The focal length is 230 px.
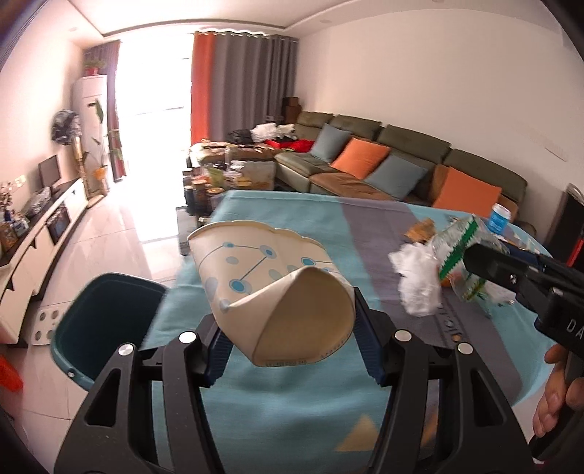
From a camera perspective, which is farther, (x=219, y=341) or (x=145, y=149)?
(x=145, y=149)

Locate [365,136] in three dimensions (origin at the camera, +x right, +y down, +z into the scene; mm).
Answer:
(701, -978, 1984)

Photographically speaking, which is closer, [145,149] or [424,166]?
[424,166]

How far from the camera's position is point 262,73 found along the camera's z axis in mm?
2958

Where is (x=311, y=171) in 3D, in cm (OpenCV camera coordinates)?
(14.9, -54.3, 185.8)

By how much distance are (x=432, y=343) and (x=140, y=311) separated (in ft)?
1.315

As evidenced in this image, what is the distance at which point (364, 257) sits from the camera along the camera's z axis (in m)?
0.291

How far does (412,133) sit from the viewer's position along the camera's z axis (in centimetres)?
161.2

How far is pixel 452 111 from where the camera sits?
130.8 centimetres

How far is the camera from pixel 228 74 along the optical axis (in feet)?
8.979

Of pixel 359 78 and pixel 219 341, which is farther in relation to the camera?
pixel 359 78

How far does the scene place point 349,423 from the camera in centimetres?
11.3

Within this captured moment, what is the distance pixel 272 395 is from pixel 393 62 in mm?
2652

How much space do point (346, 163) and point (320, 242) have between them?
1779mm

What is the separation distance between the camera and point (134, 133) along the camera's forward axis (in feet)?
8.698

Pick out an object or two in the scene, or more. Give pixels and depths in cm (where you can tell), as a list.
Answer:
- sofa (415,142): 158.1 cm
- crumpled paper cup (270,292): 6.9 cm
- white tissue wad (416,281): 20.6 cm
- dark teal bin (106,321)

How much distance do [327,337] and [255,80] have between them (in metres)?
3.931

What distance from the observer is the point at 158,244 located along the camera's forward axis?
1480 millimetres
